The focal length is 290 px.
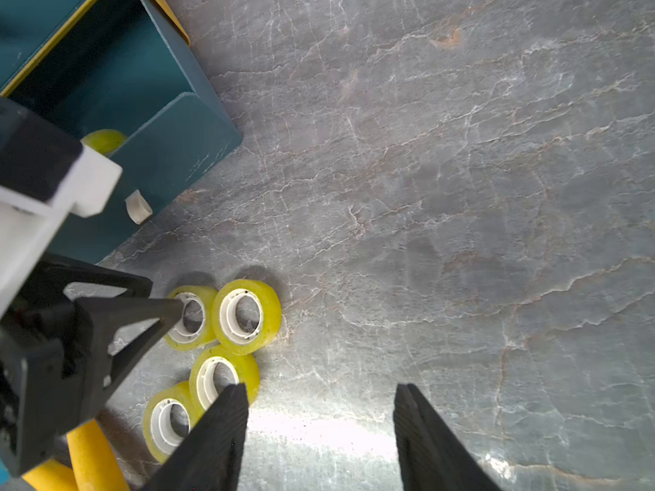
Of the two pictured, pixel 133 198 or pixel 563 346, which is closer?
pixel 563 346

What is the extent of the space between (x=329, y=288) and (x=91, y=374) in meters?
0.140

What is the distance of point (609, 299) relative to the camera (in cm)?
17.4

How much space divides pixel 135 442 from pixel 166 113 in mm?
239

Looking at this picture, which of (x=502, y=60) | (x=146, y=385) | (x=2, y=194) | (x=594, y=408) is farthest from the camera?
(x=146, y=385)

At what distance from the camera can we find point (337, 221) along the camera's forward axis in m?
0.215

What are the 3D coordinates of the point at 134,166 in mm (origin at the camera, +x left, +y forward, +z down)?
(135, 196, -51)

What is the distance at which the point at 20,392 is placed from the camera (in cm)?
11.6

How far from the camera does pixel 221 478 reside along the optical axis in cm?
8.0

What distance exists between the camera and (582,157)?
185 mm

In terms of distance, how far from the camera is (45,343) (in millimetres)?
124

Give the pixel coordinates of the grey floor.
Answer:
[483,189]

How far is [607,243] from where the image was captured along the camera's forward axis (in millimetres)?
177

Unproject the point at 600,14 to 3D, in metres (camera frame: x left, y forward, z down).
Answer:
(-0.178, 0.192, -0.140)

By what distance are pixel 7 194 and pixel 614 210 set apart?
0.997 feet

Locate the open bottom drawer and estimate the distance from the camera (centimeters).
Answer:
[180, 135], 19.6 centimeters

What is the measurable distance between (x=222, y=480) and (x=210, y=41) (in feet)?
1.018

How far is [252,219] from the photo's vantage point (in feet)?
0.760

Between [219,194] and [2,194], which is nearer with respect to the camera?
[2,194]
